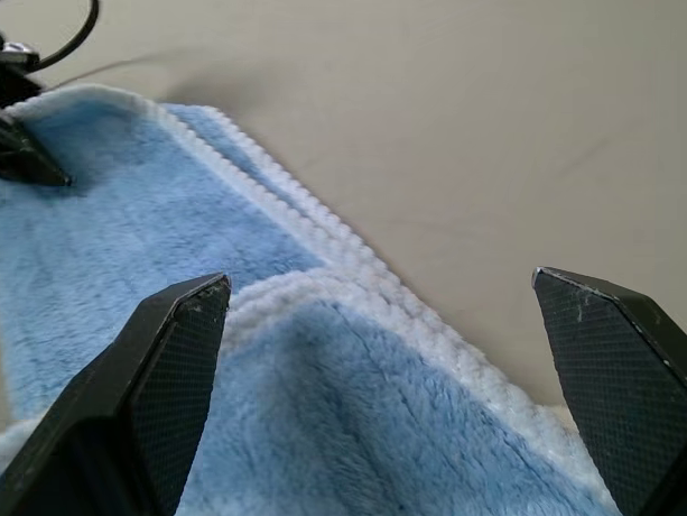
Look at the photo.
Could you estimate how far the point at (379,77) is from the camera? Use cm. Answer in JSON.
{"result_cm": 21.2}
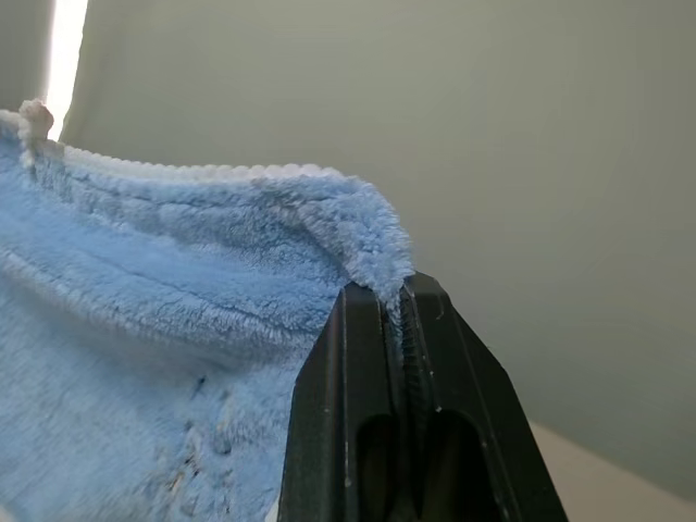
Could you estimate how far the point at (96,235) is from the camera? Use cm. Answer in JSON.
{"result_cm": 12.4}
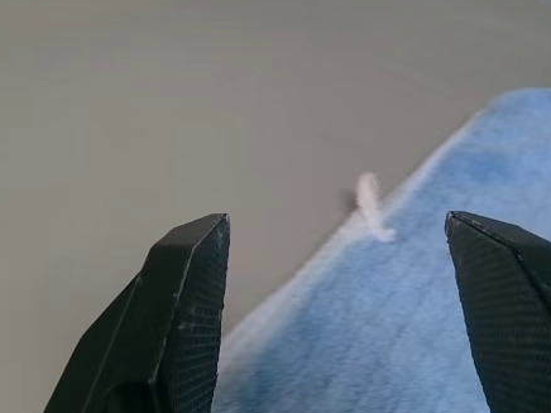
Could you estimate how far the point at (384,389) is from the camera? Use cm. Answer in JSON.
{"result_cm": 17.7}
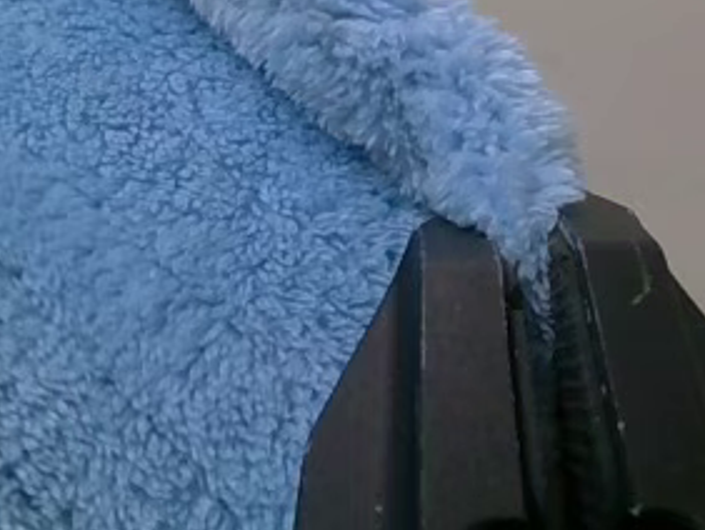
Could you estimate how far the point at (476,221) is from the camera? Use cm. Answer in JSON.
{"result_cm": 8.6}
